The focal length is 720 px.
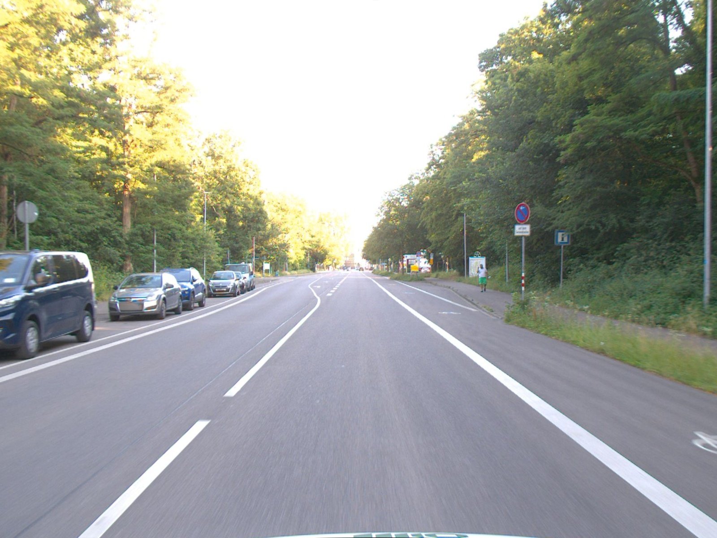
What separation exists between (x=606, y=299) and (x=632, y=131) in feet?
21.5

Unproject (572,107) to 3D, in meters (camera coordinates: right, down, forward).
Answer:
(9.54, -6.87, 32.12)

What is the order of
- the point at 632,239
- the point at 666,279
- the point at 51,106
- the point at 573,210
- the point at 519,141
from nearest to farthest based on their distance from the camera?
the point at 666,279 < the point at 632,239 < the point at 573,210 < the point at 51,106 < the point at 519,141

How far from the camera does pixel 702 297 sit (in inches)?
777

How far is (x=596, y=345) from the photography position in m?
14.3

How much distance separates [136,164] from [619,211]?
1291 inches

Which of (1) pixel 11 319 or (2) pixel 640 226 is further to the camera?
(2) pixel 640 226

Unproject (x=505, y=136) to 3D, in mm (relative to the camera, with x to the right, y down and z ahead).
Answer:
(7481, -6433, 36648)

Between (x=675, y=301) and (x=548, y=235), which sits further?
(x=548, y=235)

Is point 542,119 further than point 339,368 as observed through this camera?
Yes

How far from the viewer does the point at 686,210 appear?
25.8 m

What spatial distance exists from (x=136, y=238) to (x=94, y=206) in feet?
12.7

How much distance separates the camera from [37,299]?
1380cm

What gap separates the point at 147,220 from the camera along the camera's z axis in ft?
151

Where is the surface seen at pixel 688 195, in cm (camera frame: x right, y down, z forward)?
(1326, -282, 2881)

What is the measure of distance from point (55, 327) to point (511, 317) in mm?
13236

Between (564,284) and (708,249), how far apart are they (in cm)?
869

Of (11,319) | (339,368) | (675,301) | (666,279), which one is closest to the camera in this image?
(339,368)

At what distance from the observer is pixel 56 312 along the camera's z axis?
14.6m

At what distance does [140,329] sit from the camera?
2038cm

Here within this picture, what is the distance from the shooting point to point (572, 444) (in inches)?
257

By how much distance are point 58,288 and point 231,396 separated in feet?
25.0

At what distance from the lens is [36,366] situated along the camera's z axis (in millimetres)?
12548
